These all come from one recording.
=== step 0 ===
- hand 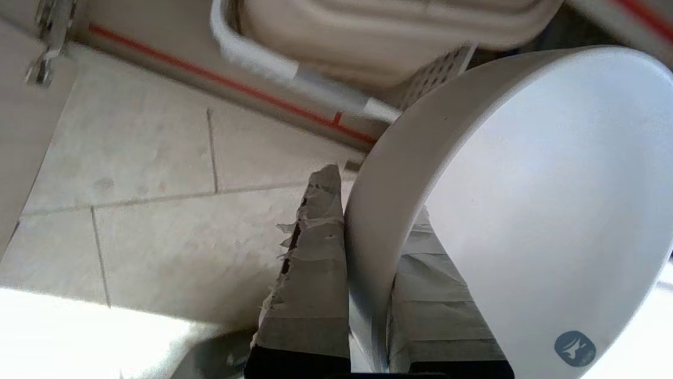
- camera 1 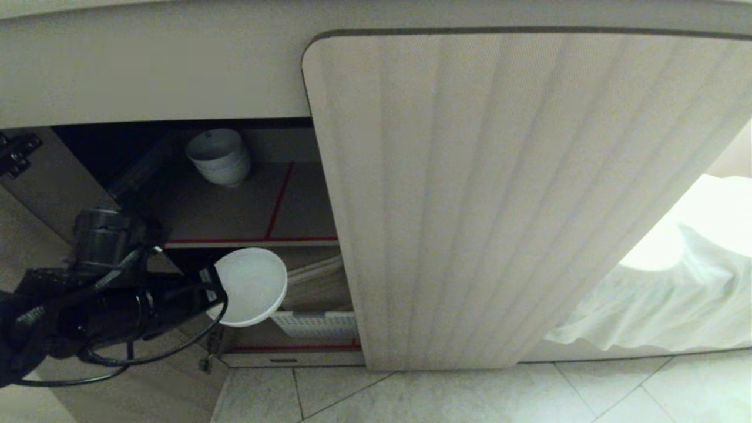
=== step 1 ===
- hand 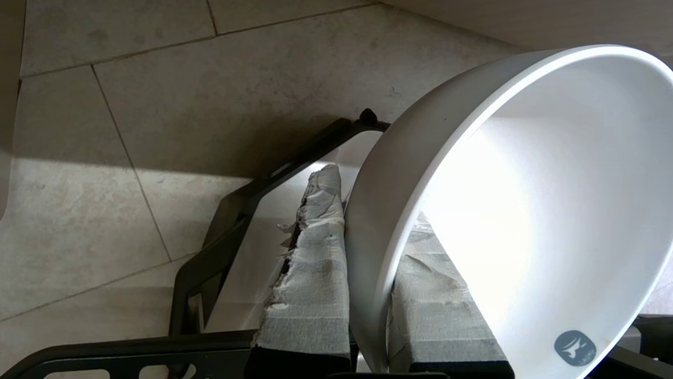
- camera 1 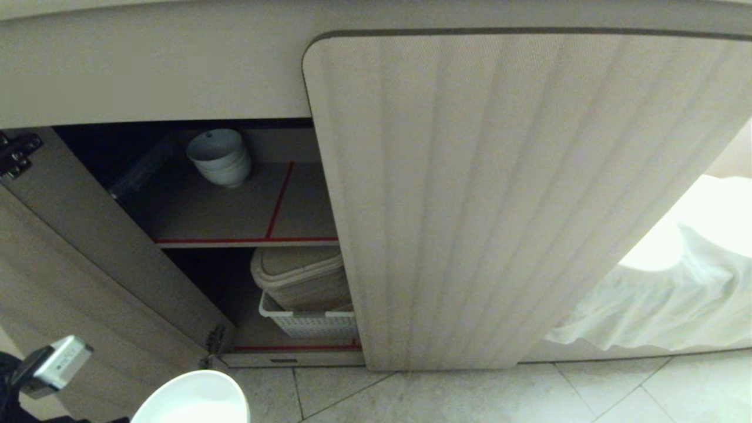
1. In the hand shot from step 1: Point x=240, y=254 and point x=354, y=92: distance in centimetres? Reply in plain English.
About 38.2 centimetres apart.
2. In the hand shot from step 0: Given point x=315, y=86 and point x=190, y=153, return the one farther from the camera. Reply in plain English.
I'd go with point x=190, y=153.
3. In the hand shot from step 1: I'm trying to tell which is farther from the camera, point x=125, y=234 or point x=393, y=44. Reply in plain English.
Point x=393, y=44.
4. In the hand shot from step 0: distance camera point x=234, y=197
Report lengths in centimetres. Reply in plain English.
Estimated at 63.7 centimetres.
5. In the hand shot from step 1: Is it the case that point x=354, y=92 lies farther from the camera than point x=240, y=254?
yes
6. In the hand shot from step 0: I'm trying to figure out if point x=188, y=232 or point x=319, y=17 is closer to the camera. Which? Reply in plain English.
The closer one is point x=319, y=17.
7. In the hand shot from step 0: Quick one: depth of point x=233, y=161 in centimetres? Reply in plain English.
Roughly 62.9 centimetres from the viewpoint.
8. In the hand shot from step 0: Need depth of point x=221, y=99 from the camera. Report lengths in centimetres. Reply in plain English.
It's 49.9 centimetres away.
